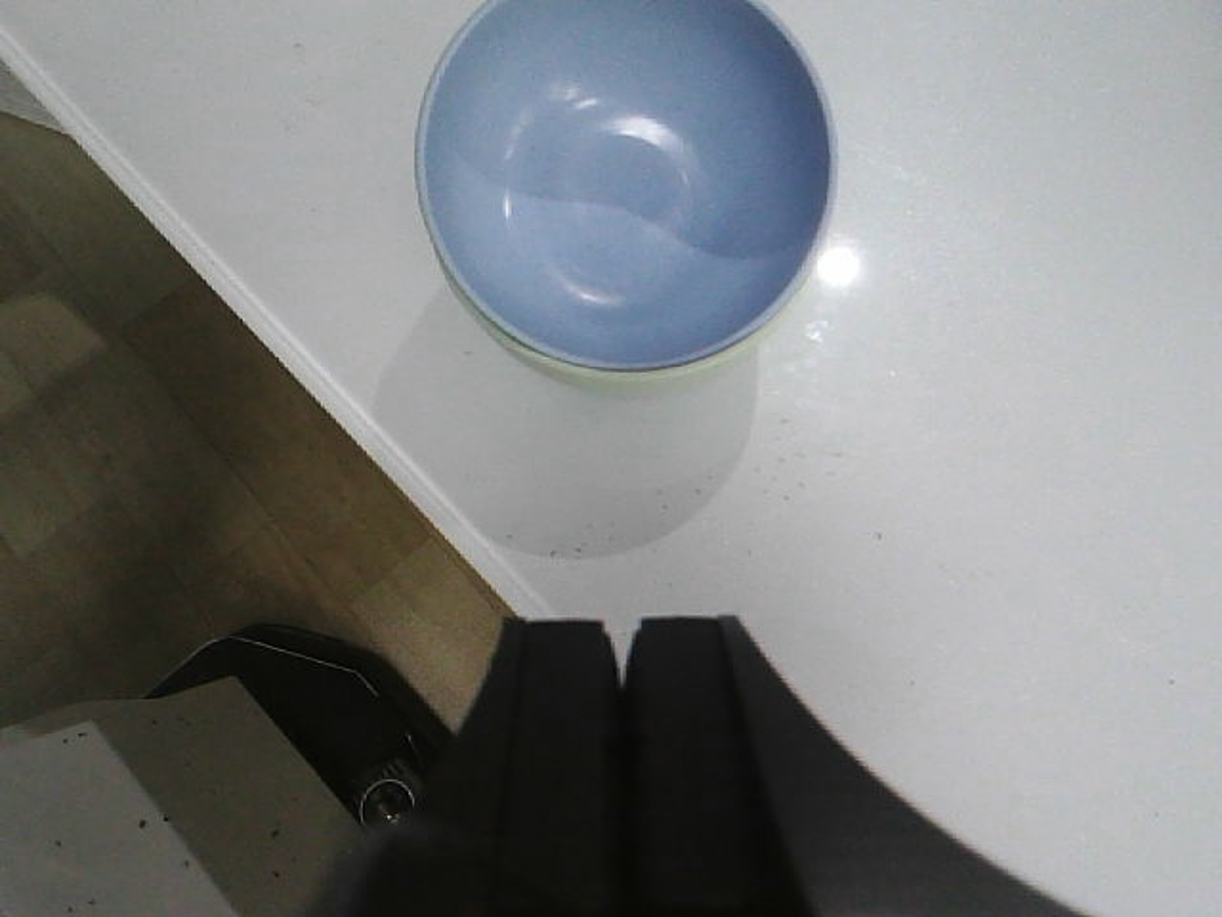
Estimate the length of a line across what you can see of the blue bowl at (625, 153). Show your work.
Physical size ≈ 13.2 cm
Opposite edges: (419, 185), (827, 185)
Size in pixels = 827 - 419 = 408 px
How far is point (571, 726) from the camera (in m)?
0.090
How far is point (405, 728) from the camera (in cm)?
94.1
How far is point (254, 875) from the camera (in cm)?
64.2
